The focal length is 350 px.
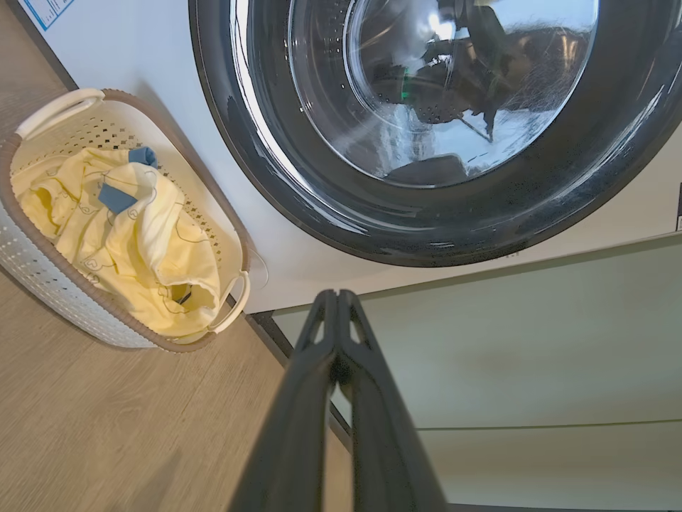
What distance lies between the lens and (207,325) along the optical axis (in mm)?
438

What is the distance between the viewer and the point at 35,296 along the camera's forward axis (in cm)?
38.8

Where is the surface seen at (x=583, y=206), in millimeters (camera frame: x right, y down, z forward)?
(251, -51, 355)

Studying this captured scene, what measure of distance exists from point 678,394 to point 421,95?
608 millimetres

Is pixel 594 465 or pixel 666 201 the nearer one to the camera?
pixel 666 201

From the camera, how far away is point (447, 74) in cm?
36.6

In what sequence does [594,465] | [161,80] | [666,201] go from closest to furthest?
[666,201]
[161,80]
[594,465]

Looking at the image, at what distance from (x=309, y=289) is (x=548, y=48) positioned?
44.7cm

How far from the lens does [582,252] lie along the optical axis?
1.377ft

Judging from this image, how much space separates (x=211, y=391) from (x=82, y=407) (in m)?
0.21

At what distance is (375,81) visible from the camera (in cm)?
39.3

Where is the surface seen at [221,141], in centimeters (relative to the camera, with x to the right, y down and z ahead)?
(-16.1, -15.4, 46.0)

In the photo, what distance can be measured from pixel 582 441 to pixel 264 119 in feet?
2.63

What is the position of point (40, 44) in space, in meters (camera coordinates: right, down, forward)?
(-0.419, -0.295, 0.450)

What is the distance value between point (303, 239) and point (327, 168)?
0.13 metres

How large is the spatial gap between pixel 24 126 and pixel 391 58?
36.6cm

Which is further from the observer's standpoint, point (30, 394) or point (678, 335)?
point (678, 335)

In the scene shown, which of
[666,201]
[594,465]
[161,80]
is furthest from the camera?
[594,465]

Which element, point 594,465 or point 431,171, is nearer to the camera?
point 431,171

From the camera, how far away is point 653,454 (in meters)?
0.63

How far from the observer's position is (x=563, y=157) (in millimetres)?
357

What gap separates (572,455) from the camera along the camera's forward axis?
2.288 ft

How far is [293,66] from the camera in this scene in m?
0.39
